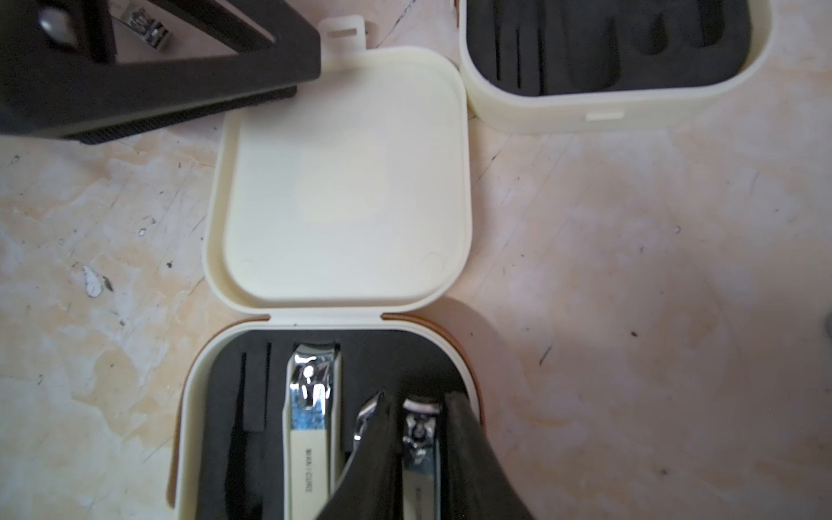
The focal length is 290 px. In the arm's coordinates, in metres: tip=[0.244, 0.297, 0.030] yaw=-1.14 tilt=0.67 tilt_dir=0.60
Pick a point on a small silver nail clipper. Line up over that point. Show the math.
Small silver nail clipper: pixel (420, 445)
Spot straight below the gripper: (417, 423)
Offset right in the image: about 0.002 m
Offset up in the image: about -0.006 m
Image right, in the arm's axes = (cos(yaw), sin(yaw)) = (cos(-1.14), sin(-1.14)) = (0.418, -0.909)
Image up, in the arm's axes = (-sin(yaw), cos(yaw)) = (0.909, 0.418)
Move = offset right * image right + offset up * image up = 0.002 * (0.418, -0.909) + (-0.006) * (0.909, 0.418) = (-0.005, -0.004) m
Goal = tip + move = (0.244, 0.297) + (-0.005, -0.004) = (0.239, 0.293) m
Length of the move = sqrt((-0.005)^2 + (-0.004)^2) = 0.006 m
Lined up before moving (within 0.02 m)? 0.006 < 0.02, so yes
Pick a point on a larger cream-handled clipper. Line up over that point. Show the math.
Larger cream-handled clipper: pixel (311, 419)
Spot straight below the gripper: (417, 423)
Offset right in the image: about -0.040 m
Offset up in the image: about -0.003 m
Image right, in the arm's axes = (cos(yaw), sin(yaw)) = (cos(-1.14), sin(-1.14)) = (0.418, -0.909)
Image up, in the arm's axes = (-sin(yaw), cos(yaw)) = (0.909, 0.418)
Move = offset right * image right + offset up * image up = -0.040 * (0.418, -0.909) + (-0.003) * (0.909, 0.418) = (-0.019, 0.035) m
Goal = tip + move = (0.244, 0.297) + (-0.019, 0.035) = (0.225, 0.332) m
Length of the move = sqrt((-0.019)^2 + 0.035^2) = 0.040 m
Lined up before moving (within 0.02 m)? 0.040 >= 0.02, so no
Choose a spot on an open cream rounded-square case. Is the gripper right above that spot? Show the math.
Open cream rounded-square case: pixel (186, 404)
Spot straight below the gripper: (417, 423)
Offset right in the image: about -0.095 m
Offset up in the image: about -0.001 m
Image right, in the arm's axes = (cos(yaw), sin(yaw)) = (cos(-1.14), sin(-1.14)) = (0.418, -0.909)
Image up, in the arm's axes = (-sin(yaw), cos(yaw)) = (0.909, 0.418)
Move = offset right * image right + offset up * image up = -0.095 * (0.418, -0.909) + (-0.001) * (0.909, 0.418) = (-0.041, 0.086) m
Goal = tip + move = (0.244, 0.297) + (-0.041, 0.086) = (0.203, 0.383) m
Length of the move = sqrt((-0.041)^2 + 0.086^2) = 0.095 m
Lined up (within 0.02 m)? 0.095 >= 0.02, so no
